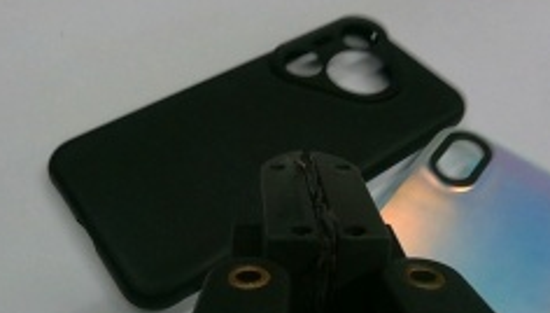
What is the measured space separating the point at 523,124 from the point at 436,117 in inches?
1.82

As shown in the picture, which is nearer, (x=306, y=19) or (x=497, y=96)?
(x=497, y=96)

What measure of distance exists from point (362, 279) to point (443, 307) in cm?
1.4

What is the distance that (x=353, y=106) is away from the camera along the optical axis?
211mm

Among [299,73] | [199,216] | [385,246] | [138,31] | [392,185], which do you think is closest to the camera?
[385,246]

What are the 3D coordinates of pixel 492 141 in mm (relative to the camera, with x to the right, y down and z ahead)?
(93, -6, 221)

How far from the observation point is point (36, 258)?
16.3cm

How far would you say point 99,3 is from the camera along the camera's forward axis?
9.96 inches

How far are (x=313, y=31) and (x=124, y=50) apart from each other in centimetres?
8.7

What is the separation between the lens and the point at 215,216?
0.562 ft

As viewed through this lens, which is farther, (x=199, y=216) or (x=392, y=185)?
(x=392, y=185)

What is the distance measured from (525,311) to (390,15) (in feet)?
0.540

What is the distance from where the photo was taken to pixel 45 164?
0.188 m

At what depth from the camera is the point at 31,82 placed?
214mm

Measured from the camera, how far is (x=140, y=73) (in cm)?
22.4

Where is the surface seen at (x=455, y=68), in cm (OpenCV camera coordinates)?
(8.7, -4.2, 25.0)

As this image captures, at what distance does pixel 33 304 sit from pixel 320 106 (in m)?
0.128

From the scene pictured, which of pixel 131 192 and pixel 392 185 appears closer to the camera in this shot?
pixel 131 192

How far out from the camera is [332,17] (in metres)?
0.265

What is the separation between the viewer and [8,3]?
0.246 metres

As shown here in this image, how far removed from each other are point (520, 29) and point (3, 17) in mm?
264

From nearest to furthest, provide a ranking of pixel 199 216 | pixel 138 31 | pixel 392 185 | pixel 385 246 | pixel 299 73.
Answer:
pixel 385 246, pixel 199 216, pixel 392 185, pixel 299 73, pixel 138 31

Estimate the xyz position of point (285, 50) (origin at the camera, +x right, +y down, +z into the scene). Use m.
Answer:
(0.004, -0.047, 0.226)
